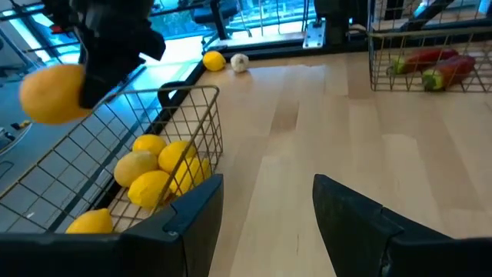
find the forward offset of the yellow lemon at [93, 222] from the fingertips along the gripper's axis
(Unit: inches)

7.3 in more.

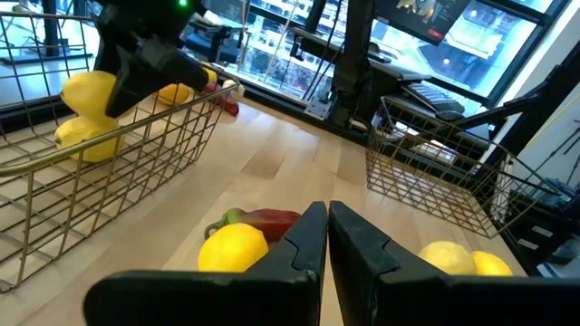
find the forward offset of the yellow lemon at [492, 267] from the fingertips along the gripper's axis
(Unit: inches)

7.7 in more.

